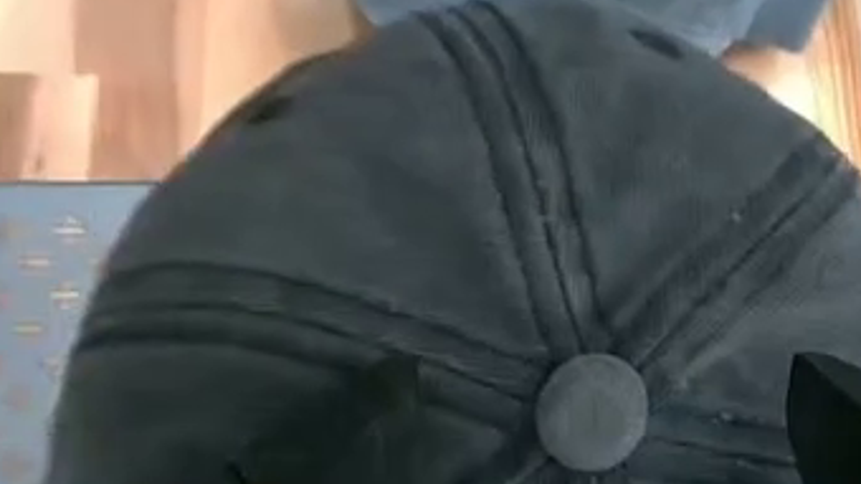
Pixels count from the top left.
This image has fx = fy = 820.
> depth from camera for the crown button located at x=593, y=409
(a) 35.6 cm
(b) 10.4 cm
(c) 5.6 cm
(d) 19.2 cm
b
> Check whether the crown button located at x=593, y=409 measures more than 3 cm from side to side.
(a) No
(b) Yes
a
